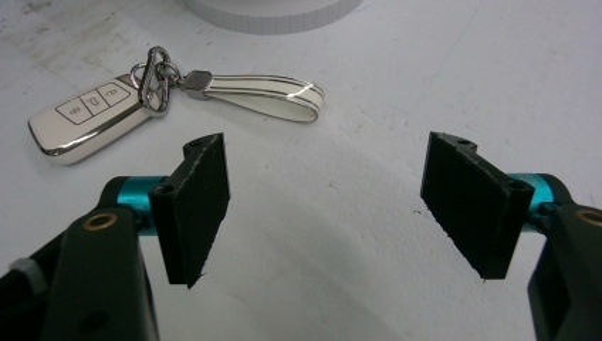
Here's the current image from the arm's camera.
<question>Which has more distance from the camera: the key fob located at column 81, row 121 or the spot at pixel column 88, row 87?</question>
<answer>The spot at pixel column 88, row 87.</answer>
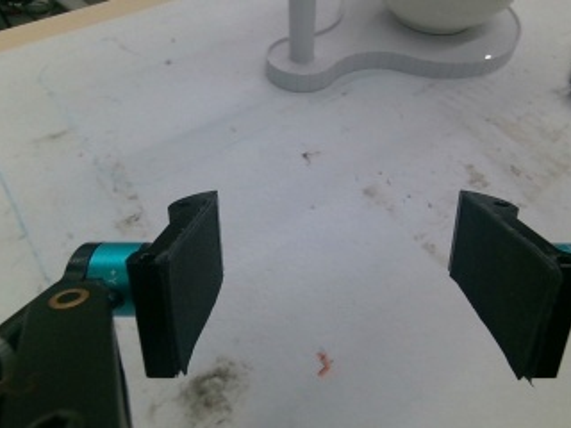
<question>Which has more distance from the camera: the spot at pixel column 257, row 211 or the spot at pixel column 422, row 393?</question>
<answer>The spot at pixel column 257, row 211.</answer>
